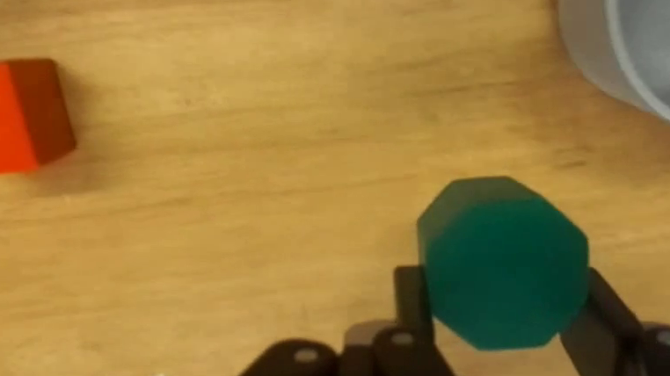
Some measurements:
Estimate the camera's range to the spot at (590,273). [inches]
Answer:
6.0
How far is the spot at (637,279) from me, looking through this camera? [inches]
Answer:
9.9
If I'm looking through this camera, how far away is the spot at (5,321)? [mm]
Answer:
247
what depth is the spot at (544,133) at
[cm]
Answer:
23.6
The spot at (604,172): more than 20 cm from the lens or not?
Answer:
yes
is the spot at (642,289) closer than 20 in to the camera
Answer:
yes
